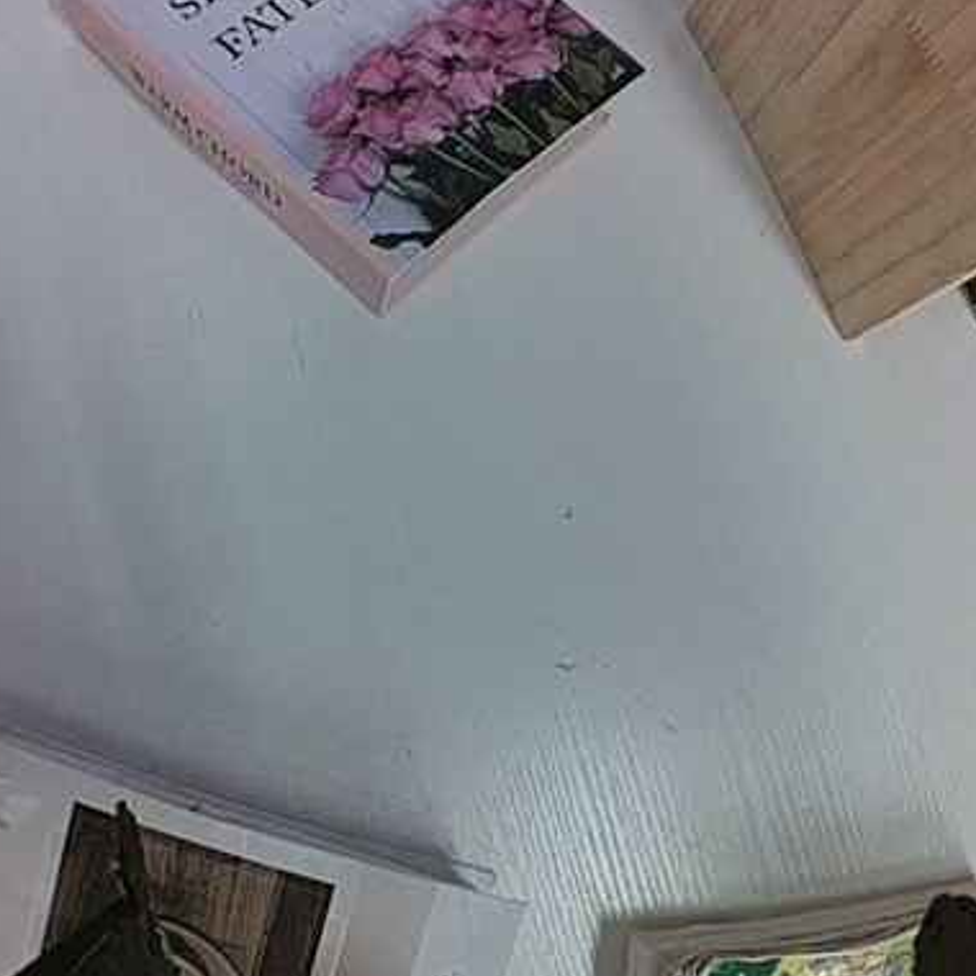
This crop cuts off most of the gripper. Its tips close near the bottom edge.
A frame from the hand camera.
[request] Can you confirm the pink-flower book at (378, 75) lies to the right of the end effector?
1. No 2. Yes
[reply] 1
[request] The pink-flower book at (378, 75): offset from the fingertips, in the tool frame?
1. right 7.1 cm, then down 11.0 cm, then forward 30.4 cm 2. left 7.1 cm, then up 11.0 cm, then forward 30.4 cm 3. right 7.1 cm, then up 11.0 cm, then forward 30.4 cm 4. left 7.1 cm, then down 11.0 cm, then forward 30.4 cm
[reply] 2
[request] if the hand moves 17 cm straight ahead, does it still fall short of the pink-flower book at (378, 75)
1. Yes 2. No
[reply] 1
